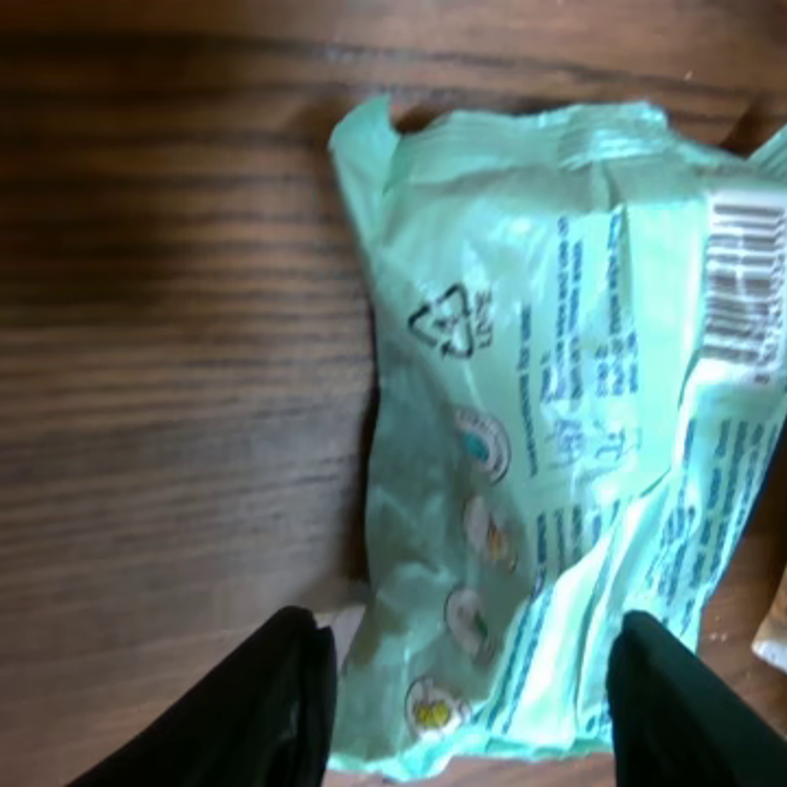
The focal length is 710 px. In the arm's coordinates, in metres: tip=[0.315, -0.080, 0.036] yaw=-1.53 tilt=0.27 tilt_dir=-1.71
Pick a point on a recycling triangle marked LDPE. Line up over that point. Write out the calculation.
Recycling triangle marked LDPE: pixel (440, 324)
Where the gripper would land: (403, 516)
Offset right in the image ~ 0.004 m
Offset up in the image ~ 0.040 m
Image right, in the arm's axes = (cos(yaw), sin(yaw)) = (cos(-1.53), sin(-1.53)) = (0.041, -0.999)
Image up, in the arm's axes = (-sin(yaw), cos(yaw)) = (0.999, 0.041)
Move = offset right * image right + offset up * image up = 0.004 * (0.041, -0.999) + 0.040 * (0.999, 0.041) = (0.040, -0.002) m
Goal = tip + move = (0.315, -0.080) + (0.040, -0.002) = (0.355, -0.082) m
Distance to move = sqrt(0.040**2 + (-0.002)**2) = 0.040 m
Lined up before moving (within 0.02 m)? 0.040 >= 0.02, so no
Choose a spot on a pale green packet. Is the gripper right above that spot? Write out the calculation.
Pale green packet: pixel (600, 259)
Where the gripper would land: (403, 516)
Offset right in the image ~ 0.025 m
Offset up in the image ~ 0.046 m
Image right, in the arm's axes = (cos(yaw), sin(yaw)) = (cos(-1.53), sin(-1.53)) = (0.041, -0.999)
Image up, in the arm's axes = (-sin(yaw), cos(yaw)) = (0.999, 0.041)
Move = offset right * image right + offset up * image up = 0.025 * (0.041, -0.999) + 0.046 * (0.999, 0.041) = (0.047, -0.023) m
Goal = tip + move = (0.315, -0.080) + (0.047, -0.023) = (0.362, -0.103) m
Distance to move = sqrt(0.047**2 + (-0.023)**2) = 0.052 m
Lined up (within 0.02 m)? 0.052 >= 0.02, so no
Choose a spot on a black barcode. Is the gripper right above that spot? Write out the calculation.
Black barcode: pixel (750, 217)
Where the gripper would land: (403, 516)
Offset right in the image ~ 0.050 m
Offset up in the image ~ 0.049 m
Image right, in the arm's axes = (cos(yaw), sin(yaw)) = (cos(-1.53), sin(-1.53)) = (0.041, -0.999)
Image up, in the arm's axes = (-sin(yaw), cos(yaw)) = (0.999, 0.041)
Move = offset right * image right + offset up * image up = 0.050 * (0.041, -0.999) + 0.049 * (0.999, 0.041) = (0.051, -0.048) m
Goal = tip + move = (0.315, -0.080) + (0.051, -0.048) = (0.366, -0.128) m
Distance to move = sqrt(0.051**2 + (-0.048)**2) = 0.070 m
Lined up (within 0.02 m)? 0.070 >= 0.02, so no
